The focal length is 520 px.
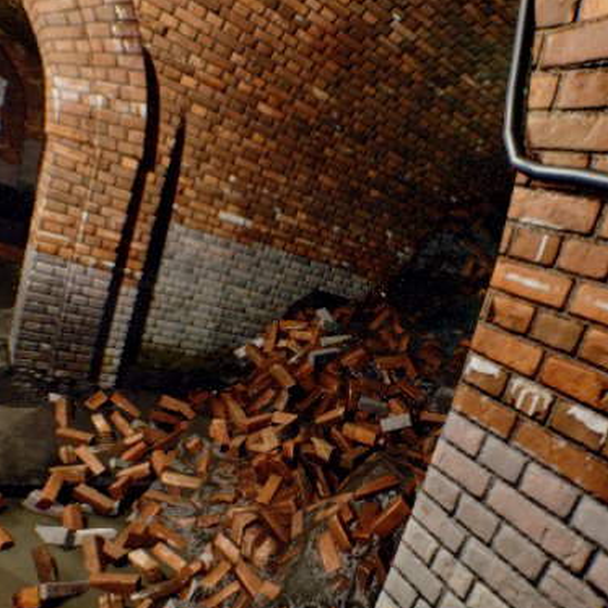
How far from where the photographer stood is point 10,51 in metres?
16.4

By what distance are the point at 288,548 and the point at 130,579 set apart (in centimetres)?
107

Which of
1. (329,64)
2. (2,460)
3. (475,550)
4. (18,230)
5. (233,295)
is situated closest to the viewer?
(475,550)

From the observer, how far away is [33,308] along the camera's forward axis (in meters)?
5.08

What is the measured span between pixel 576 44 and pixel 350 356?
4033mm

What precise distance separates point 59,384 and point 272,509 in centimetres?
252

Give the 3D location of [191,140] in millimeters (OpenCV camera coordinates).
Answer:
(-1048, -1499, 5403)

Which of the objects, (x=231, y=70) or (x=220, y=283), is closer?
(x=231, y=70)

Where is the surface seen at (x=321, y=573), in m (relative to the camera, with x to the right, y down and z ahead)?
(0.11, 1.72, 3.10)

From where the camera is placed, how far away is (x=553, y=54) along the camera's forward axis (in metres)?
1.37

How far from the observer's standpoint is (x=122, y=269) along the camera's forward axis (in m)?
5.30

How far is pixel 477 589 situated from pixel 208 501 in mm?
3113

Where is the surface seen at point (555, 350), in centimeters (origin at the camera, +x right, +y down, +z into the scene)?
(63, 12, 125)

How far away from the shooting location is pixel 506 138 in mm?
1438

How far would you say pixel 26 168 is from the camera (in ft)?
58.9

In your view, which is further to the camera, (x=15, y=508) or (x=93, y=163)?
(x=93, y=163)

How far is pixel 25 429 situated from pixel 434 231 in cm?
511

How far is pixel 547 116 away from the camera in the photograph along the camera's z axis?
1383 mm

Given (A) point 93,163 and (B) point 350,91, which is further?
(B) point 350,91

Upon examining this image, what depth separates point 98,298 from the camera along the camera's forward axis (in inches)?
203

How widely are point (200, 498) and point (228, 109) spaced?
3.61 meters

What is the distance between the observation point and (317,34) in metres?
5.05

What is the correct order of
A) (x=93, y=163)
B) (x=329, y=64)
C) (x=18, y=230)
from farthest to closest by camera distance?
(x=18, y=230), (x=329, y=64), (x=93, y=163)
